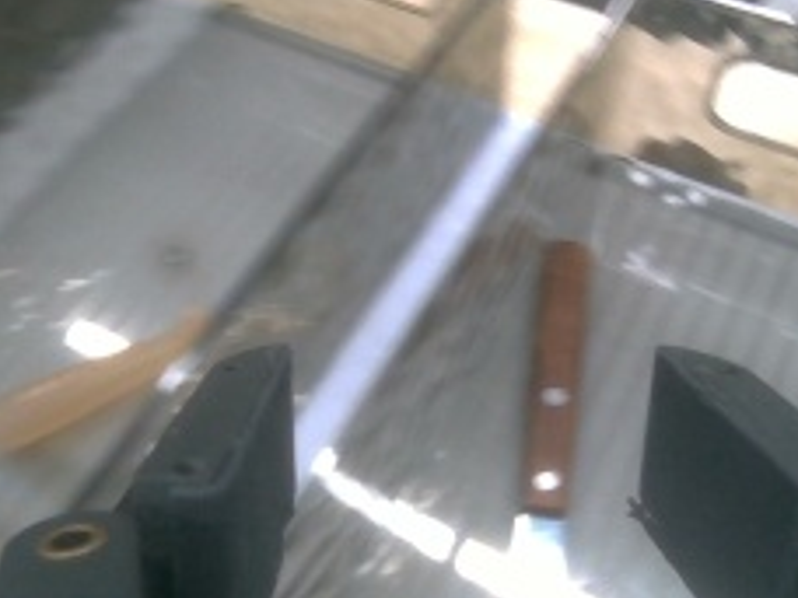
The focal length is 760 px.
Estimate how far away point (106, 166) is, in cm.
30.9
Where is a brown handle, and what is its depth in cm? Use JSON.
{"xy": [568, 257], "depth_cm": 25.4}
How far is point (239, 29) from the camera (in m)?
0.34
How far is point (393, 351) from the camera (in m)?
0.18
